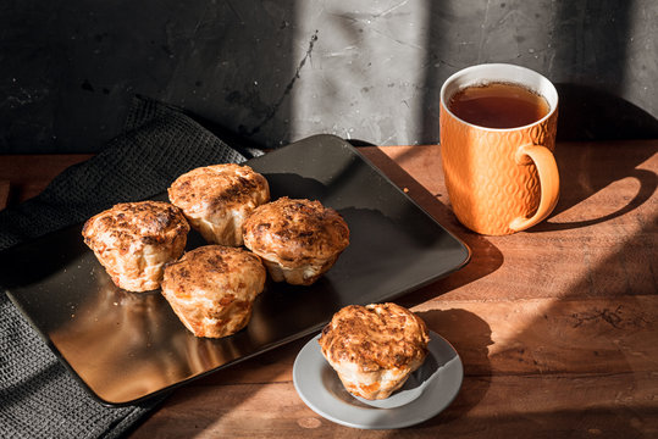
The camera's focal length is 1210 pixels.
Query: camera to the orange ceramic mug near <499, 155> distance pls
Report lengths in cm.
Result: Around 90.7 cm.
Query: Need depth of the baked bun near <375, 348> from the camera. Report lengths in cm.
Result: Around 79.1 cm.
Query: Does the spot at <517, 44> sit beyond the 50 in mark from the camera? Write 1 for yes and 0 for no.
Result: 0
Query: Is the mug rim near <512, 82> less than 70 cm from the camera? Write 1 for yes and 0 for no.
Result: 0
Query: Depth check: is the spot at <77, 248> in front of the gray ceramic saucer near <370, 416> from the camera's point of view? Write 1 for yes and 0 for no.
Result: 0
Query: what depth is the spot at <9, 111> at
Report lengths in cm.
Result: Around 104.3 cm.
